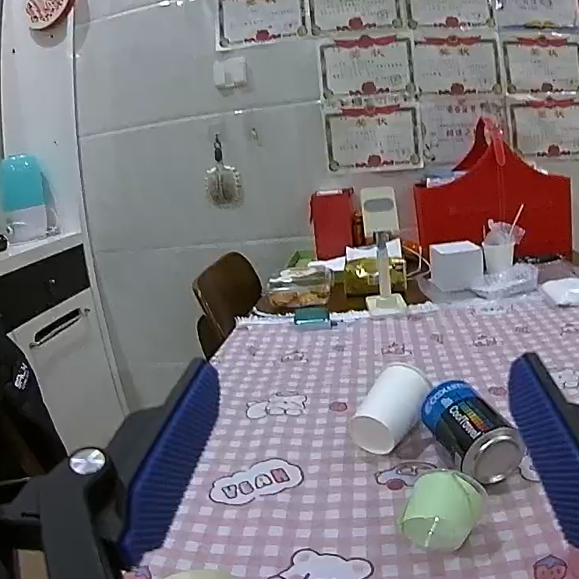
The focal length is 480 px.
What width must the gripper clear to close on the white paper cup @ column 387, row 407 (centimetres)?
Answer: About 6.4 cm
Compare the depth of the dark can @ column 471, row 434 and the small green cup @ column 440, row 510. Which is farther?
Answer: The dark can
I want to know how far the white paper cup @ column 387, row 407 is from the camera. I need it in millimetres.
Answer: About 471 mm
